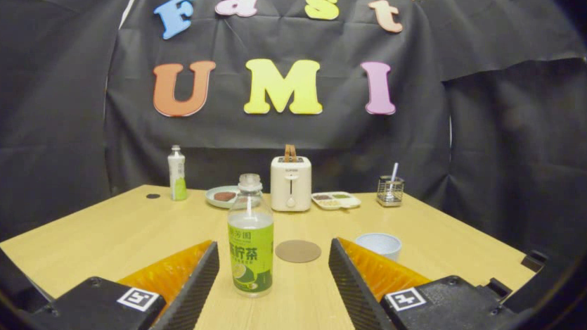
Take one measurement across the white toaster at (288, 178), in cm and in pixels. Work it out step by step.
Physical span ≈ 12.2 cm
Edge pixels: (271, 178), (311, 178)
Span in pixels = 311 - 271 = 40 px
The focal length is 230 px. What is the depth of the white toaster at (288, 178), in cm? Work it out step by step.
Distance = focal length × physical span / span in pixels = 230 × 12.2 / 40 = 70.2 cm
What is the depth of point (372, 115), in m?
0.96
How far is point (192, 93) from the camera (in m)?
0.96
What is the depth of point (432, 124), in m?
0.95
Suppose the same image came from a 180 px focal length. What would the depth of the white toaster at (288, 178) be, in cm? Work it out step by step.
Distance = focal length × physical span / span in pixels = 180 × 12.2 / 40 = 54.9 cm
